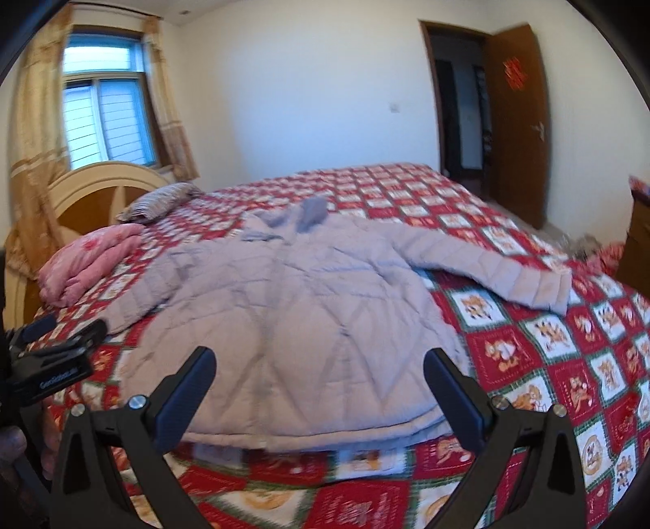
Measure the straight-line distance from point (347, 355) to point (234, 145). In inches, please. Estimated: 100.1 inches.
Tell me by how much point (453, 220) is farther from the camera than point (357, 343). In inches, please. Point (453, 220) sits 13.2 inches further back.
Tell me if point (485, 175) is beyond 300 inches from the camera. (Y/N) N.
How far would I have to move to get from point (453, 220) to point (263, 228) in a straight line (inches)? The distance is about 20.9 inches.
Point (357, 343) and point (485, 175): distance (inches)? Around 181.2 inches, point to point.
Need depth of point (263, 228) from the camera. In inches, please. The depth is 25.5 inches.
Depth ordering question: point (373, 128) in front of point (347, 355) relative to the camera? (Y/N) N.
Depth of point (234, 145) from the viewer (inches)? It's 85.7 inches away.
